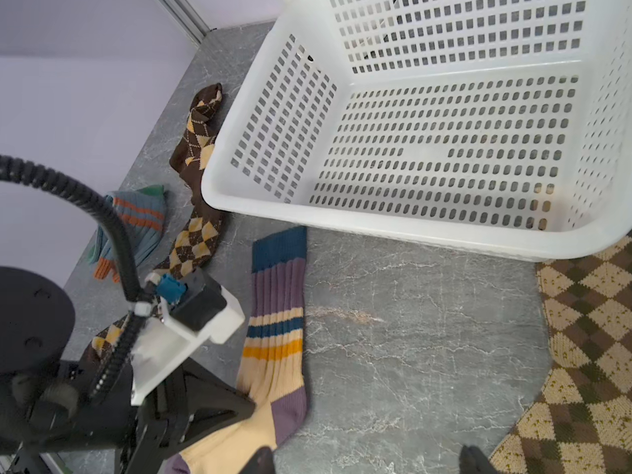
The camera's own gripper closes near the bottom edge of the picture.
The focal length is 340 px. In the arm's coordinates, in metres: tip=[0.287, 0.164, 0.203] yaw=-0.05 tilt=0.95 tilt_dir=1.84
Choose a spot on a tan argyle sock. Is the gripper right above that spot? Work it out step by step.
Tan argyle sock: at (600, 380)
Where the gripper would land: (468, 452)
Gap right in the image ≈ 0.093 m
Gap up in the image ≈ 0.043 m
Image right, in the arm's axes = (cos(yaw), sin(yaw)) = (cos(-0.05), sin(-0.05)) = (0.999, -0.050)
Image up, in the arm's axes = (-sin(yaw), cos(yaw)) = (0.050, 0.999)
Move = gap right * image right + gap up * image up = 0.093 * (0.999, -0.050) + 0.043 * (0.050, 0.999) = (0.095, 0.038) m
New position = tip + move = (0.287, 0.164) + (0.095, 0.038) = (0.382, 0.202) m
Distance to move = sqrt(0.095^2 + 0.038^2) = 0.102 m
Lined up (within 0.02 m)? 0.102 >= 0.02, so no
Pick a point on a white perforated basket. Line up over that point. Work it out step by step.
White perforated basket: at (401, 231)
Where the gripper would land: (468, 452)
Gap right in the image ≈ -0.013 m
Gap up in the image ≈ 0.122 m
Image right, in the arm's axes = (cos(yaw), sin(yaw)) = (cos(-0.05), sin(-0.05)) = (0.999, -0.050)
Image up, in the arm's axes = (-sin(yaw), cos(yaw)) = (0.050, 0.999)
Move = gap right * image right + gap up * image up = -0.013 * (0.999, -0.050) + 0.122 * (0.050, 0.999) = (-0.007, 0.123) m
New position = tip + move = (0.287, 0.164) + (-0.007, 0.123) = (0.280, 0.287) m
Distance to move = sqrt((-0.007)^2 + 0.123^2) = 0.123 m
Lined up before the move (within 0.02 m)? 0.123 >= 0.02, so no
